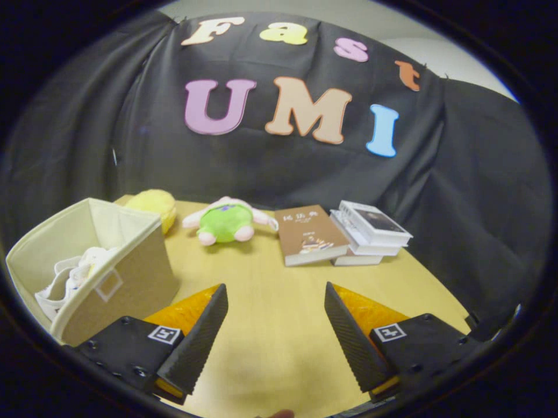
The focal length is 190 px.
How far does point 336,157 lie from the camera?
834 mm

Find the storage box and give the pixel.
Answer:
[95,267]

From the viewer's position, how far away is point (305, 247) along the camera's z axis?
17.85 inches

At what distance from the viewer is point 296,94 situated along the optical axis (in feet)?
2.262

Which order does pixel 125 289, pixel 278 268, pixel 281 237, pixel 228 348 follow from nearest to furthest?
pixel 125 289
pixel 228 348
pixel 278 268
pixel 281 237

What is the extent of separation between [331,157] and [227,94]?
575 millimetres

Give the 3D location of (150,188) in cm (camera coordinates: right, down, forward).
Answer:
(-63.2, -12.4, 78.1)

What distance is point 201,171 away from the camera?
801 millimetres

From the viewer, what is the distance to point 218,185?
84.4 centimetres

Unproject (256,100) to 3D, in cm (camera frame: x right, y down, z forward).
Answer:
(-9.5, -53.9, 69.0)

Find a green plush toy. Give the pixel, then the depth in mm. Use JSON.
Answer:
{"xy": [228, 223], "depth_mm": 428}

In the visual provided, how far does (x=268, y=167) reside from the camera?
32.90 inches

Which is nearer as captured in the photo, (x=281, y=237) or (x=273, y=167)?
(x=281, y=237)

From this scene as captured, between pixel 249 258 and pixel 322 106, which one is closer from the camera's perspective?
pixel 249 258

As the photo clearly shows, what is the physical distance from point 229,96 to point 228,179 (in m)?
0.437

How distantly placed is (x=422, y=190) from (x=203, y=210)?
114.8 cm

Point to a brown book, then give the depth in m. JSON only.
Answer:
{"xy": [310, 235], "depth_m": 0.505}

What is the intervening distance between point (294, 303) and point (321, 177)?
0.684 meters

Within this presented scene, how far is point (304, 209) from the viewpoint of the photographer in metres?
0.685

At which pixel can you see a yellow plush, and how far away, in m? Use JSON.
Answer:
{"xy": [153, 206], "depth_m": 0.408}

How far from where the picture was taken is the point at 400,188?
35.53 inches
